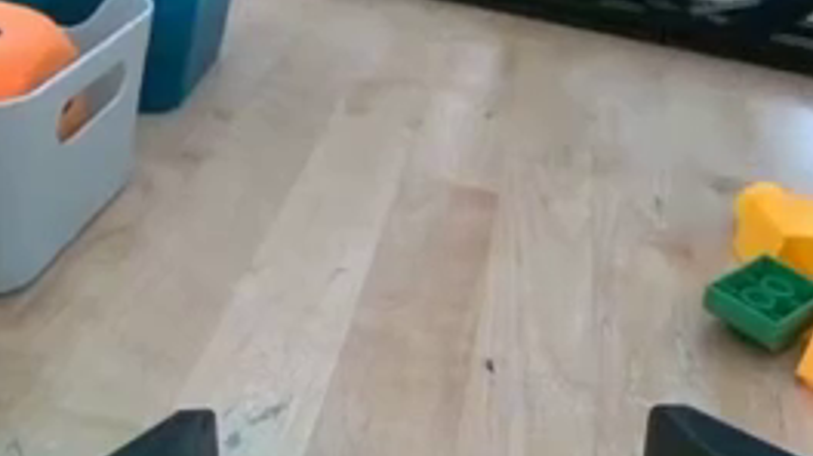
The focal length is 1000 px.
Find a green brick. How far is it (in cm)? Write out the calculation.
Location: (768, 300)
Edge pixels: (724, 278), (807, 324)
Size in pixels = √((807 - 724)² + (324 - 278)²) = 95 px
Actual size ≈ 3.7 cm
Distance from the camera = focal length × actual size / size in pixels = 1000 × 3.7 / 95 = 38.9 cm
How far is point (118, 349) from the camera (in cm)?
36.2
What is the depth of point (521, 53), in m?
0.653
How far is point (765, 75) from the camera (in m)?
0.685
